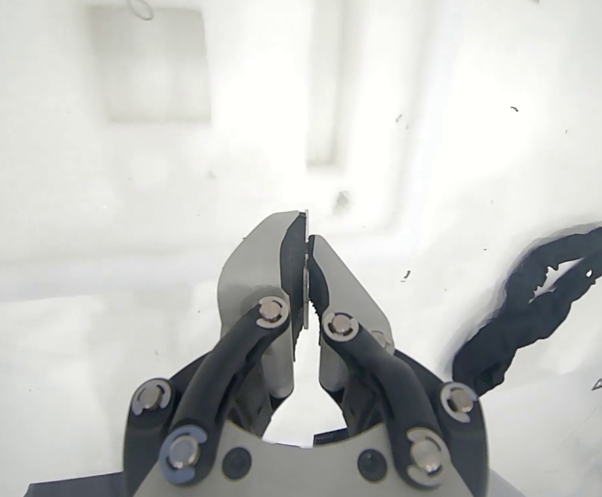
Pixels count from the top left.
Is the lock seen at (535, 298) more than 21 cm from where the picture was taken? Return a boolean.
true
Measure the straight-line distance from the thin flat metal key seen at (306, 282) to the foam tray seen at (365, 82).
It comes to 10.3 cm.
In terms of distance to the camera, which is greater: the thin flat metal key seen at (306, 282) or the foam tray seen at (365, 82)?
Looks like the foam tray.
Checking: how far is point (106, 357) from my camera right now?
Approximately 24.0 cm.
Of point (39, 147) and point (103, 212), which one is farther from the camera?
Point (103, 212), it's more distant.
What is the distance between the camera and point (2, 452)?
It's about 26.5 cm away.
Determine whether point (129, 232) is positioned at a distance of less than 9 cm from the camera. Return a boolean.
false
